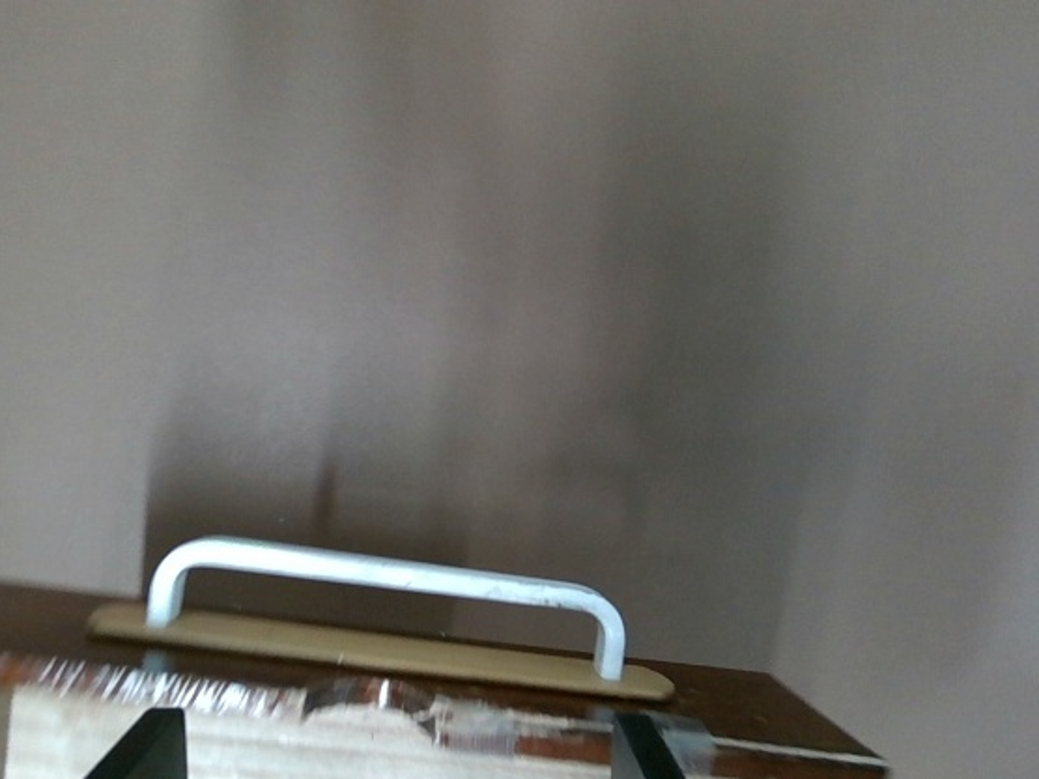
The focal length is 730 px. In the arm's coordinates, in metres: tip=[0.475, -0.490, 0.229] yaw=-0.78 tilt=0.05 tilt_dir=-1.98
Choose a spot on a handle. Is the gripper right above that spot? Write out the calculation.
Handle: at (385, 580)
Spot straight below the gripper: (413, 587)
Offset right in the picture: about -0.010 m
Offset up in the picture: about 0.003 m
Picture right, in the arm's axes = (cos(yaw), sin(yaw)) = (cos(-0.78), sin(-0.78)) = (0.711, -0.703)
Picture up, in the arm's axes = (-sin(yaw), cos(yaw)) = (0.703, 0.711)
Move = offset right * picture right + offset up * picture up = -0.010 * (0.711, -0.703) + 0.003 * (0.703, 0.711) = (-0.005, 0.009) m
New position = tip + move = (0.475, -0.490) + (-0.005, 0.009) = (0.470, -0.481) m
Distance to move = sqrt((-0.005)^2 + 0.009^2) = 0.010 m
Lined up (within 0.02 m)? 0.010 < 0.02, so yes
